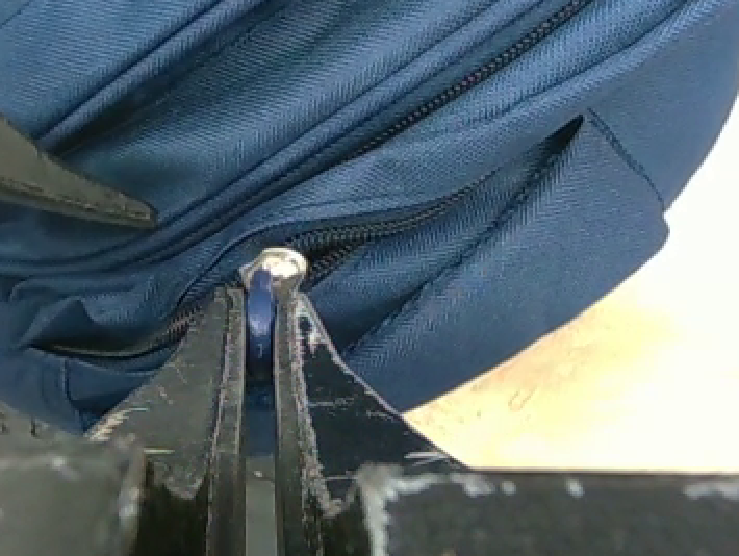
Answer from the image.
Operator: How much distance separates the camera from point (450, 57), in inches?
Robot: 6.4 inches
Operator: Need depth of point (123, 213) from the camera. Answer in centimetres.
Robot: 17.1 centimetres
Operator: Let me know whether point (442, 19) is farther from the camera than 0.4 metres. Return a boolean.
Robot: false
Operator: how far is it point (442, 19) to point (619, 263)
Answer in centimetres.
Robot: 8.0 centimetres
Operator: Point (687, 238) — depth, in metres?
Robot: 0.253 metres
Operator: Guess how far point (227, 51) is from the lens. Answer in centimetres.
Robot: 16.8 centimetres
